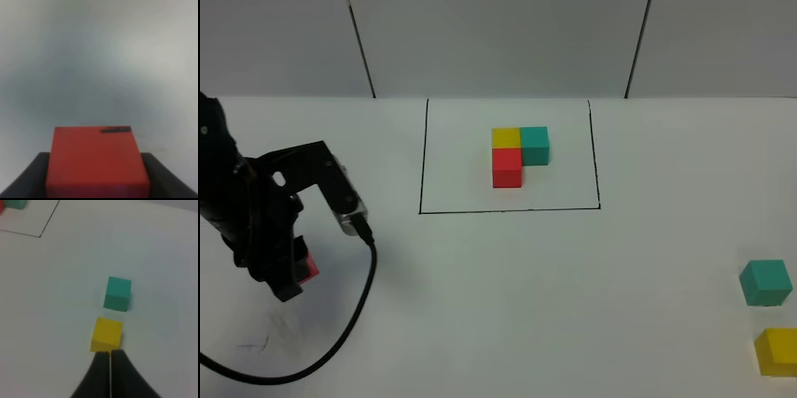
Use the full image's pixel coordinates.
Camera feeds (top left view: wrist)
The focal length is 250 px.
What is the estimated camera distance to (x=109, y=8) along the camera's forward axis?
191 millimetres

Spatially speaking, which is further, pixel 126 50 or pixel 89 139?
pixel 126 50

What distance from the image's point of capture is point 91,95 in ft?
0.688

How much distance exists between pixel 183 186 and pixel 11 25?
16.8 centimetres

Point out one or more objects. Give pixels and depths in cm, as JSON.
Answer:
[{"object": "red cube", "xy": [95, 158], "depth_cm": 10.9}]

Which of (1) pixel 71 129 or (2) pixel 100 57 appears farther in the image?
(2) pixel 100 57

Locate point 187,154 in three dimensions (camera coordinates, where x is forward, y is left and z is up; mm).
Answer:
(223, -77, -48)

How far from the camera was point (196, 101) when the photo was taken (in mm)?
210

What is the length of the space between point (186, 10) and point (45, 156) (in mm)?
150

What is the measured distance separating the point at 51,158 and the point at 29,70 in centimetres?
11.4

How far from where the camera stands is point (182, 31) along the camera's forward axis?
0.639ft

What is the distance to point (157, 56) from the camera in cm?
20.0

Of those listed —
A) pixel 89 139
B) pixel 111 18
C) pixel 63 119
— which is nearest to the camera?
pixel 89 139

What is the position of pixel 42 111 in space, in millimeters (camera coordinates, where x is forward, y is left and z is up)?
(214, 49, -11)

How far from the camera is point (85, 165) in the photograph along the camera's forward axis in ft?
0.345

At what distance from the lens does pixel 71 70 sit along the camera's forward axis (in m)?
0.204

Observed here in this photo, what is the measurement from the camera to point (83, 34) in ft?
0.643

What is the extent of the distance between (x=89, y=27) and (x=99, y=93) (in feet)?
0.173
